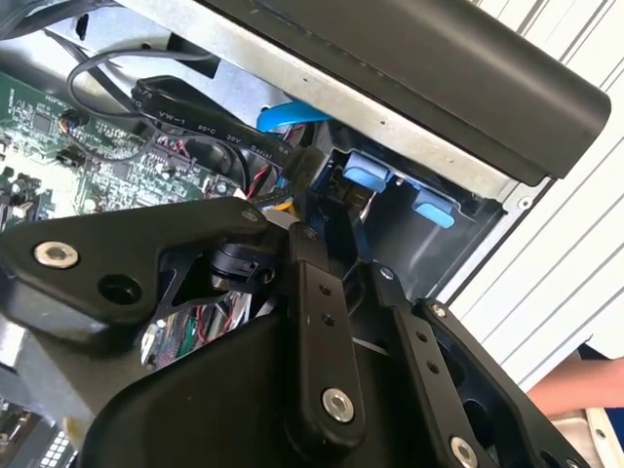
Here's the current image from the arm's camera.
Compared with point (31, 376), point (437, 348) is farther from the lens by 29 mm.
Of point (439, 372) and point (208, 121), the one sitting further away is point (208, 121).
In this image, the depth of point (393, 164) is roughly 146 mm.
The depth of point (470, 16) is 117 mm.
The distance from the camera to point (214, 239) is 96 mm.
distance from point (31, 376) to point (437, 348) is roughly 81 mm
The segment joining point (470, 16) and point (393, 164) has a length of 53 mm.
